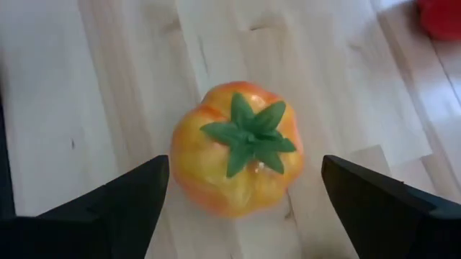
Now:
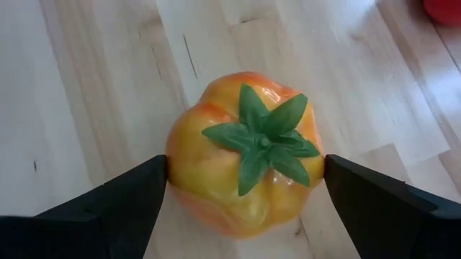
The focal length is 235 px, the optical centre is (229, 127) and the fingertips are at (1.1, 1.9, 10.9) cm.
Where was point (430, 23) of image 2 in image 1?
[427, 37]
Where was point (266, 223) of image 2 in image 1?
[249, 204]
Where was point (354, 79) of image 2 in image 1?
[348, 85]
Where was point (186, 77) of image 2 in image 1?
[199, 74]
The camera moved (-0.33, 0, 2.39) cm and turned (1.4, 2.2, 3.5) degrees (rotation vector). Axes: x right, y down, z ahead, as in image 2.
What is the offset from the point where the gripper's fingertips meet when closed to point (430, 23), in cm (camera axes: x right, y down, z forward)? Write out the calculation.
Match in image 1: (427, 37)
Lens distortion: small
With the camera's turn undone = (427, 37) rotated by (-1.4, -2.2, -3.5) degrees = (405, 35)
Disparity in x = 405 − 430 = -25 px
Pixels from centre = 405 − 229 = 176 px
Depth = (focal length × move right − pixels from centre × move ahead) ÷ disparity = (235 × (-0.33) − 176 × 2.39) ÷ (-25) = (-77.55 − 420.64) ÷ (-25) = -498.19 ÷ (-25) = 19.9 cm
Right of the camera ≈ 17.3 cm
Down from the camera ≈ -9.0 cm
Offset = (right, down, depth) − fingertips = (17.3, -9.0, 19.9) − (1.1, 1.9, 10.9) = (16.2, -10.9, 9.0) cm
Would the fingertips close on that exact spot? no
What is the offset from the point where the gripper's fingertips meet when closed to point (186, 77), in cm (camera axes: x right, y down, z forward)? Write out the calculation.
Match in image 1: (199, 74)
Lens distortion: small
With the camera's turn undone = (199, 74) rotated by (-1.4, -2.2, -3.5) degrees = (187, 82)
Disparity in y = 82 − 77 = 5 px, too small to triangulate
Depth by eye ≈ 15.9 cm
Right of the camera = (x − centre x) × depth ÷ focal length = (186 − 229) × 15.9 ÷ 235 = -2.9 cm
Down from the camera = (y − centre y) × depth ÷ focal length = (77 − 127) × 15.9 ÷ 235 = -3.4 cm
Offset = (right, down, depth) − fingertips = (-2.9, -3.4, 15.9) − (1.1, 1.9, 10.9) = (-4.0, -5.3, 5.0) cm
Would the fingertips close on that exact spot? no
